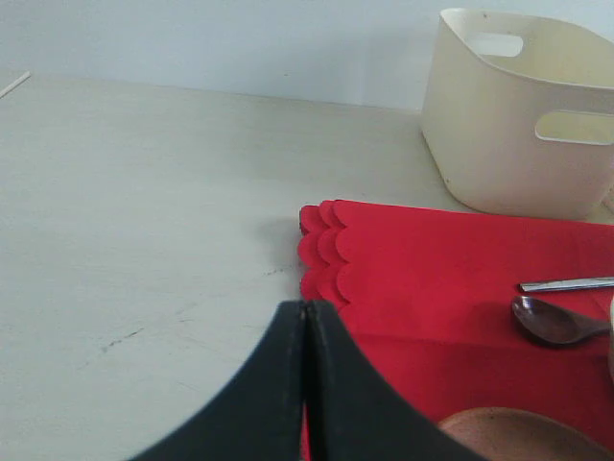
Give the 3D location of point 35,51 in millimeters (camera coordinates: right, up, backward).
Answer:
(-365, 214, -647)

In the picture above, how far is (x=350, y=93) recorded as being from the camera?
0.669 meters

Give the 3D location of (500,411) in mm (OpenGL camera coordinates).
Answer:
(115, -119, -282)

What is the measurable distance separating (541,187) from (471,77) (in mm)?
122

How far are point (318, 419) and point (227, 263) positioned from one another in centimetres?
31.3

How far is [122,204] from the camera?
440mm

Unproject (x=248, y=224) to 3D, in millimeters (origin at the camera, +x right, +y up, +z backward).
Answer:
(-52, -14, -433)

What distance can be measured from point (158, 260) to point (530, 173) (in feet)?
1.094

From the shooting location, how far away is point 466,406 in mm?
296

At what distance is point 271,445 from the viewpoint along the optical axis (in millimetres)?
61

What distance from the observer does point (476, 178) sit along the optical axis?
46.5 cm

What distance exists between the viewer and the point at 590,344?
346 mm

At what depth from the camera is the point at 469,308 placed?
36.1 cm

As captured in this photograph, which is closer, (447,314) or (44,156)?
(447,314)

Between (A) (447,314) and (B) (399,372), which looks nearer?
(B) (399,372)

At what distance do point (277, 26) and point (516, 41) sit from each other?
1.008ft

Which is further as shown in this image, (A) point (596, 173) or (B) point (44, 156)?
(B) point (44, 156)

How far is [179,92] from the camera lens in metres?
0.658

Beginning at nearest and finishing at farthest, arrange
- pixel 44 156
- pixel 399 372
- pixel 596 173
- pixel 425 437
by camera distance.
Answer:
pixel 425 437
pixel 399 372
pixel 596 173
pixel 44 156

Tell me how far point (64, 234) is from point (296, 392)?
0.377 metres

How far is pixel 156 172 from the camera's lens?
48.9cm

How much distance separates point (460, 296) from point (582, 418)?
10.9 cm

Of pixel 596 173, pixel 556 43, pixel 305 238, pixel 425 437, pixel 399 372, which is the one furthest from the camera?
pixel 556 43
